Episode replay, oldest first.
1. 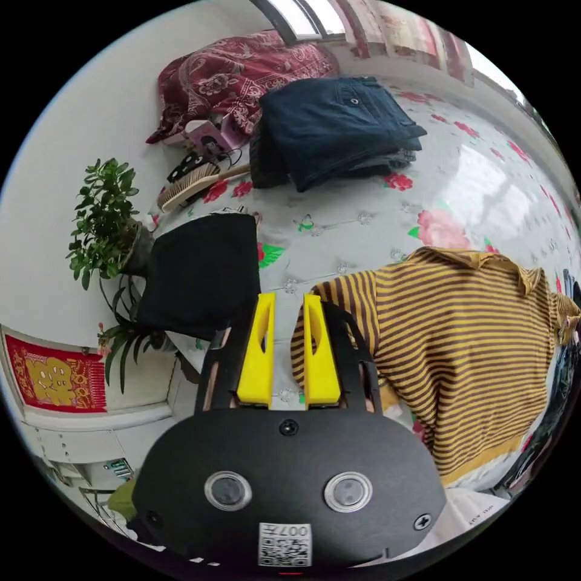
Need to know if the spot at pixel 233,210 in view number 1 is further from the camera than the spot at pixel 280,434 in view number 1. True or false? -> true
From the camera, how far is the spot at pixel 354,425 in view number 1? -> 1.8 inches
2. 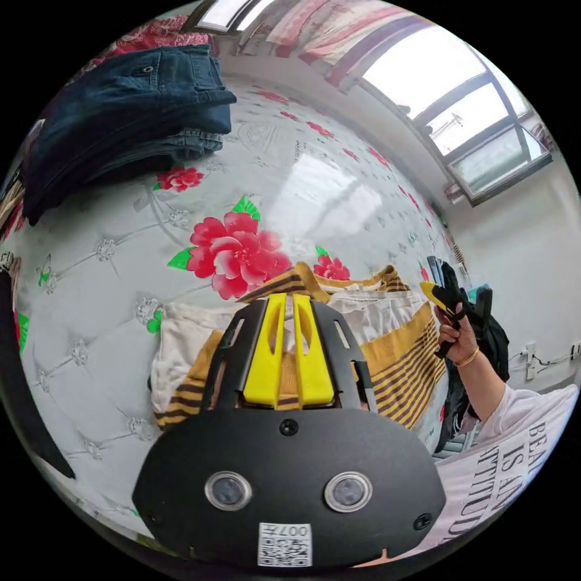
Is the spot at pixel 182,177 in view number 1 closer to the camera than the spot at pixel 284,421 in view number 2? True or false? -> false
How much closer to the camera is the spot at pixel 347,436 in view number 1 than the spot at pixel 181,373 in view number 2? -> 3.0 inches
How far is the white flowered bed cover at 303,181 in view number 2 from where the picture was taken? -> 12.4 inches
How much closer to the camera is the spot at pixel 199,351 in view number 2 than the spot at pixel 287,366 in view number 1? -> 8.2 inches
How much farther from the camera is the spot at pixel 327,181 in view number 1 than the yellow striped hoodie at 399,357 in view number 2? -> 5.4 inches
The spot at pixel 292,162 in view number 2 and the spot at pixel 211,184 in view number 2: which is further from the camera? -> the spot at pixel 292,162 in view number 2
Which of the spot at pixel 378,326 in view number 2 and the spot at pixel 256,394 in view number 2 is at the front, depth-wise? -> the spot at pixel 256,394 in view number 2
